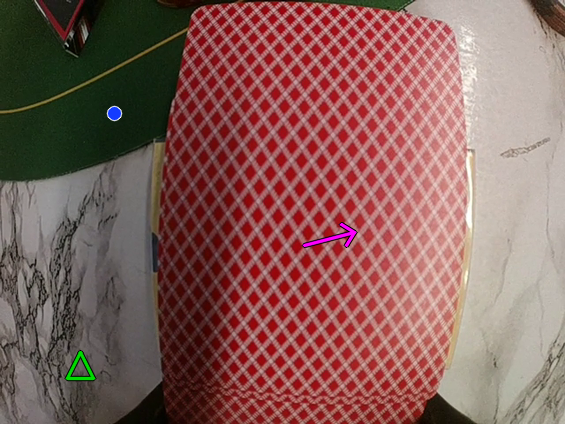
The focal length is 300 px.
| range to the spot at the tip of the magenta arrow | 5.6cm |
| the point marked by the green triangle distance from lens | 10.8cm |
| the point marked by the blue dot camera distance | 9.7cm |
